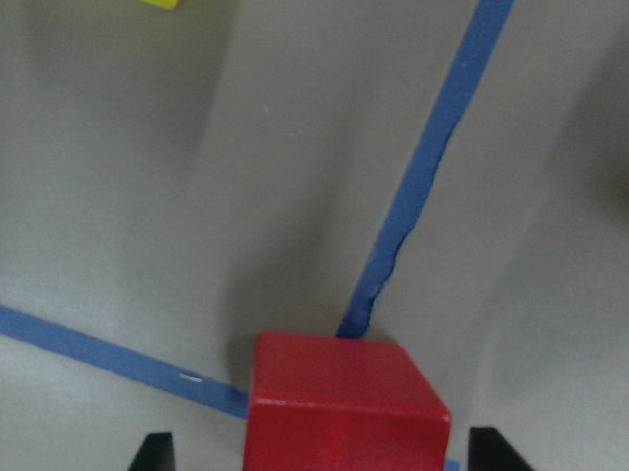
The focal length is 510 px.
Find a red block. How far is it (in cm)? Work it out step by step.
Location: (347, 428)
Endpoints: (248, 426), (446, 444)
Span in the image = sqrt((446 - 248)**2 + (444 - 426)**2) = 199 px
Physical span ~ 4.8 cm
Depth = focal length * physical span / span in the image = 510 * 4.8 / 199 = 12.3 cm
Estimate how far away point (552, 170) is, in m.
0.158
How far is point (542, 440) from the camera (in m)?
0.176
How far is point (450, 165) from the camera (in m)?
0.157
